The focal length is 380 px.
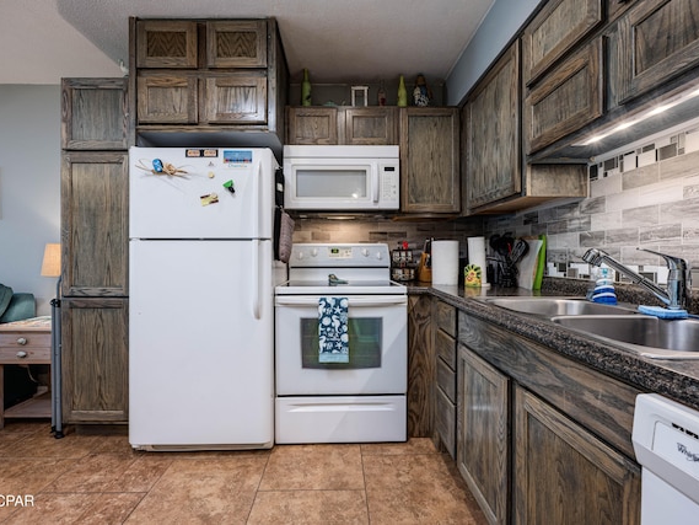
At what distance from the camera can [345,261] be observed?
269cm

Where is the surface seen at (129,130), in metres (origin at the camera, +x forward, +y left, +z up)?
(2.13, 1.26, 0.75)

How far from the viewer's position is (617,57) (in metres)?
1.15

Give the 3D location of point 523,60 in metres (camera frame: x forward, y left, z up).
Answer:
(1.67, -0.76, 0.88)

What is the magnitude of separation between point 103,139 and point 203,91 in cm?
65

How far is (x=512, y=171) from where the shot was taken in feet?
5.83

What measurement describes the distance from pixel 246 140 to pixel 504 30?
5.04ft

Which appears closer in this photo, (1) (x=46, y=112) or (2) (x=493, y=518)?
(2) (x=493, y=518)

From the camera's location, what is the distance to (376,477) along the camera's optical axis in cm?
183

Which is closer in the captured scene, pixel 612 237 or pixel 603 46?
pixel 603 46

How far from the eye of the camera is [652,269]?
1409 mm

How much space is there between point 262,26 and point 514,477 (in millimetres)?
2427

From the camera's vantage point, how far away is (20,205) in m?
2.87

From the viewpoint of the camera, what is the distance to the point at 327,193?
98.8 inches

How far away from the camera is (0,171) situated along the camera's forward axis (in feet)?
9.42

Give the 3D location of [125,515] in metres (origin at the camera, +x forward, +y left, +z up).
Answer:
(1.53, 0.92, -1.04)

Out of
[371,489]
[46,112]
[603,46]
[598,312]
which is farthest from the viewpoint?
[46,112]

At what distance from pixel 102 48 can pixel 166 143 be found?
31.1 inches

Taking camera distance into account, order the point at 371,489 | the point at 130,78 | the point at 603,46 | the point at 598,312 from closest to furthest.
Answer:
the point at 603,46 → the point at 598,312 → the point at 371,489 → the point at 130,78

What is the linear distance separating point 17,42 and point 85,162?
1.03 metres

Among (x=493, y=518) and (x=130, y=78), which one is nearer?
(x=493, y=518)

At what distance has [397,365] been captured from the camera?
216 centimetres

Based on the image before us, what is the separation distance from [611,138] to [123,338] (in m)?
2.55
